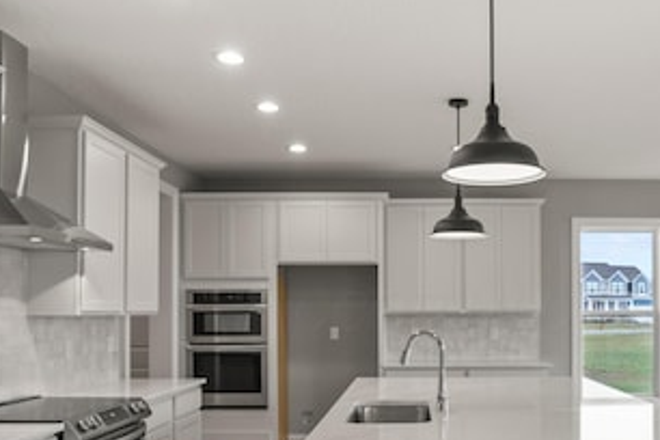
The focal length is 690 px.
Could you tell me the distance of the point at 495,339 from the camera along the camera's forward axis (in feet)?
20.6

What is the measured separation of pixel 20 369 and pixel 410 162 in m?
3.50

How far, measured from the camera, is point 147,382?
4631 mm

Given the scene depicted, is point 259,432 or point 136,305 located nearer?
point 136,305

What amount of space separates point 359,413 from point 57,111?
2.61 metres

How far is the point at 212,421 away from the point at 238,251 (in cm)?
150

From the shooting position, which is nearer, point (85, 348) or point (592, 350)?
point (85, 348)

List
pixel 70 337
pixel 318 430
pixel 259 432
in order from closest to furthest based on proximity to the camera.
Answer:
1. pixel 318 430
2. pixel 70 337
3. pixel 259 432

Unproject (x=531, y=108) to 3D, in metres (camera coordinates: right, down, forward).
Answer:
(1.30, -0.70, 4.39)

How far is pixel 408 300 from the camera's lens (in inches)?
242

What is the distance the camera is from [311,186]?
6.92m

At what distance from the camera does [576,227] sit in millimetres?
6441

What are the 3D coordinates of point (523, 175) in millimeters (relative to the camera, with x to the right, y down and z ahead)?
(703, -158, 2465)

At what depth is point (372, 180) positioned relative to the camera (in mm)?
6747

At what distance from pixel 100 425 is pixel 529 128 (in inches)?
131

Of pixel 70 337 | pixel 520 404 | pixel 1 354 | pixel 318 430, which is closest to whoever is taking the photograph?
pixel 318 430

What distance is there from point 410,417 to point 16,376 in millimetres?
2058

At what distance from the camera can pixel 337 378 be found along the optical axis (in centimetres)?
653

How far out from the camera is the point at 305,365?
660cm

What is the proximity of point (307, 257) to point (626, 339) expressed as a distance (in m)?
3.20

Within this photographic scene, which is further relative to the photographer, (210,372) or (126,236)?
(210,372)

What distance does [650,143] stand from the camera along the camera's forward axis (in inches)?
201

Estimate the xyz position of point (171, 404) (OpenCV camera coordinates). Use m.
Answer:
(-0.95, 1.14, 4.28)
